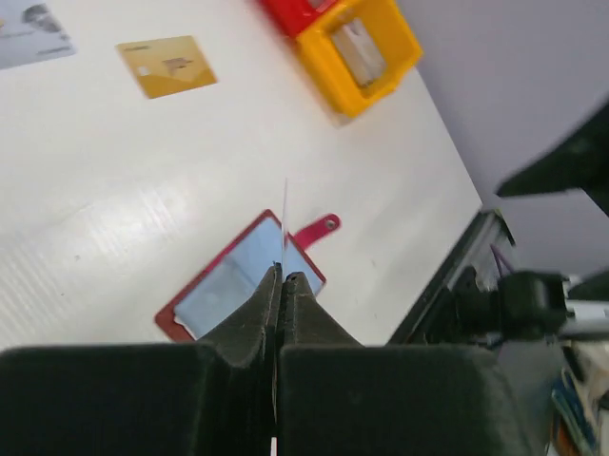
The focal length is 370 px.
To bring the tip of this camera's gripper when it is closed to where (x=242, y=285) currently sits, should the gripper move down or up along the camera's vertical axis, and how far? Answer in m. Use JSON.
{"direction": "down", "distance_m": 0.029}

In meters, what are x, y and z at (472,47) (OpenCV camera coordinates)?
(0.300, -0.336, 0.668)

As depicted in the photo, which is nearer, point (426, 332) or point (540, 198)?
point (426, 332)

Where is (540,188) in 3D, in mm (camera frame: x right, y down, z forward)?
(170, -32, 270)

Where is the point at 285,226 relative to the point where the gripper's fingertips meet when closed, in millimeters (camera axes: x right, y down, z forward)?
(-16, -25, 249)

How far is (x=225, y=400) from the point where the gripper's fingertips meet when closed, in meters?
0.101

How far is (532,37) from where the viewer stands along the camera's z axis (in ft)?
2.011

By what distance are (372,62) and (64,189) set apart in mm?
454

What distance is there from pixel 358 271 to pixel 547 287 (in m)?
0.245

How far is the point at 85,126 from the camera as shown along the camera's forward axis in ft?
0.954

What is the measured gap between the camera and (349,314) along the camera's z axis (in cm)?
42.9

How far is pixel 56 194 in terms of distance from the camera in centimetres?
26.7

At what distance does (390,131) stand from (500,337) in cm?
34.4

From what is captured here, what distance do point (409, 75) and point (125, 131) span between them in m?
0.549

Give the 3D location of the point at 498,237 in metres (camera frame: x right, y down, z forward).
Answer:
(0.392, 0.009, 0.759)

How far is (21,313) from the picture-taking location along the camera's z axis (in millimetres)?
237

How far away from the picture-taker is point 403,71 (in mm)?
505

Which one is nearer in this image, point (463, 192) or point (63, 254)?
point (63, 254)

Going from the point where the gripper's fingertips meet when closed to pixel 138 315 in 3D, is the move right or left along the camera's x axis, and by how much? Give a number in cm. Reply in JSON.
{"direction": "left", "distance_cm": 12.2}

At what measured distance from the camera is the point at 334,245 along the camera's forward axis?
0.441m

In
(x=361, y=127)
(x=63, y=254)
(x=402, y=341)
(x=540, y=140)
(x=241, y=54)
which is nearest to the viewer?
(x=63, y=254)

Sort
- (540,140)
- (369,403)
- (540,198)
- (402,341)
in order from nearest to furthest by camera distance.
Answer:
(369,403)
(402,341)
(540,140)
(540,198)

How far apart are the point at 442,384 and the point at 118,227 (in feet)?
0.992

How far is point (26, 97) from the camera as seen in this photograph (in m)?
0.269

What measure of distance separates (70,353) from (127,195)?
0.972 ft

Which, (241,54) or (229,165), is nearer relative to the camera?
(229,165)

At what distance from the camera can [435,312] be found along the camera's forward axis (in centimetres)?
53.6
